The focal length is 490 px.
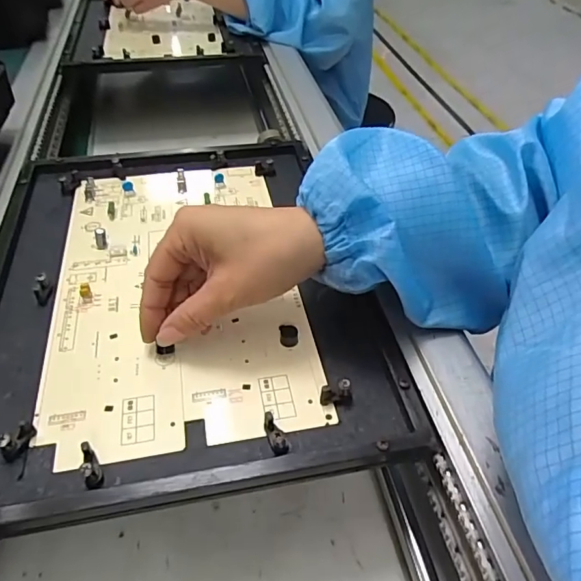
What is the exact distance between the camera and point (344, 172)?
0.271m

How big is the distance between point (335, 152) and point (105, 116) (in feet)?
1.900

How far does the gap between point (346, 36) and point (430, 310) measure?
0.584 m

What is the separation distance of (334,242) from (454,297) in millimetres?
102

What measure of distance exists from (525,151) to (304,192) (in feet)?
0.451

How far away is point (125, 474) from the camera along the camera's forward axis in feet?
0.869

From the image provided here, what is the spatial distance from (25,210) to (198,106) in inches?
17.78

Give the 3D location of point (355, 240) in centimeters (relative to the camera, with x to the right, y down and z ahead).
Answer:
(3.6, -2.8, 27.5)

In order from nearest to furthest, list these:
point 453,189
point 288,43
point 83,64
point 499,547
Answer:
point 499,547 < point 453,189 < point 83,64 < point 288,43

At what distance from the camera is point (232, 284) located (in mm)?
278

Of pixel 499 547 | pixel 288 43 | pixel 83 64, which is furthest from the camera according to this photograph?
pixel 288 43

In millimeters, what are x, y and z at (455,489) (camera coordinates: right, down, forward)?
(91, 109, 268)

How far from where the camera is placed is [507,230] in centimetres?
29.9

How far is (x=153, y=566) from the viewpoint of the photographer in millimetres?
326

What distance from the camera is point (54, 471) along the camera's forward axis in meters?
0.262

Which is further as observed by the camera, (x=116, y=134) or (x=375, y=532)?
(x=116, y=134)

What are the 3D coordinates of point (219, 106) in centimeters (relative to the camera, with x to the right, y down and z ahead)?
(-11.5, -30.0, 80.2)

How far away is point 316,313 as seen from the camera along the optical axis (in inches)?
13.79

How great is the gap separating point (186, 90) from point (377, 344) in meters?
0.663

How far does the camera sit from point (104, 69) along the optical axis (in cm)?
64.1

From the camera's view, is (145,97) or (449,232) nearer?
(449,232)

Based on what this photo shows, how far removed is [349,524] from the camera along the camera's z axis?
0.349 m
